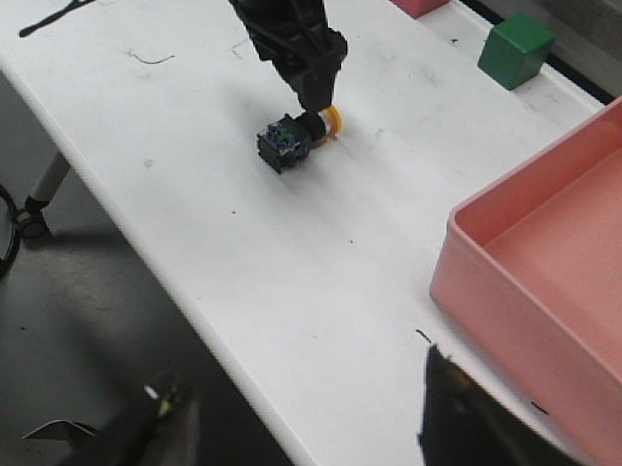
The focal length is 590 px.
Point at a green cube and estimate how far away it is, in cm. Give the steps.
Location: (518, 45)
Edge pixels: (489, 33), (539, 66)
Size in the image = sqrt((539 - 489)^2 + (66 - 33)^2) = 60 px
Physical size: about 6.3 cm
Depth = focal length * physical size / size in the image = 590 * 6.3 / 60 = 62.0 cm
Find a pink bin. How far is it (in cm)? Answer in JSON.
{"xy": [560, 271], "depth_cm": 50.0}
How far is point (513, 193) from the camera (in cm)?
46.1
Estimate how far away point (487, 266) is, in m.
0.395
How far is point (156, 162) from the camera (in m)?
0.541
